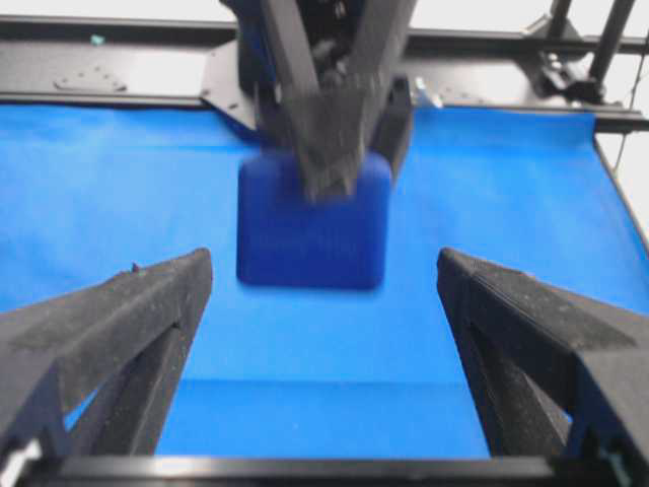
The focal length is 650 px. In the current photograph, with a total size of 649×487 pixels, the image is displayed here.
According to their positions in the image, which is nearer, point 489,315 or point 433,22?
point 489,315

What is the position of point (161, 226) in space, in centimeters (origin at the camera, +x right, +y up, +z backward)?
(-13.0, 1.1, -55.2)

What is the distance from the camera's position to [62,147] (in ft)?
2.025

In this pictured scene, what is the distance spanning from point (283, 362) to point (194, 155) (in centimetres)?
24.5

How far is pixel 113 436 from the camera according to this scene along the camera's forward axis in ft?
0.412

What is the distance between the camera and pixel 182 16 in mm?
803

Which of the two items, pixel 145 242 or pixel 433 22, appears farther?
pixel 433 22

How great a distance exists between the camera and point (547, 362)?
9.8cm

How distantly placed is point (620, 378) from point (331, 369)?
383mm

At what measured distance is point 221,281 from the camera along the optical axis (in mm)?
514

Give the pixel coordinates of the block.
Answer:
(313, 239)

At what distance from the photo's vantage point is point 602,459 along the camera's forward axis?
3.32 inches

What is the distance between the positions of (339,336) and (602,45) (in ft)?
1.605

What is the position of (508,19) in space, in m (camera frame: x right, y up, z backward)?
(0.255, 0.287, -0.842)

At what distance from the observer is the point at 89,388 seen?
4.01 inches

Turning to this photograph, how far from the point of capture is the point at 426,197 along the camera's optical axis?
1.942 feet

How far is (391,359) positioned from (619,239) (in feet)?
0.812
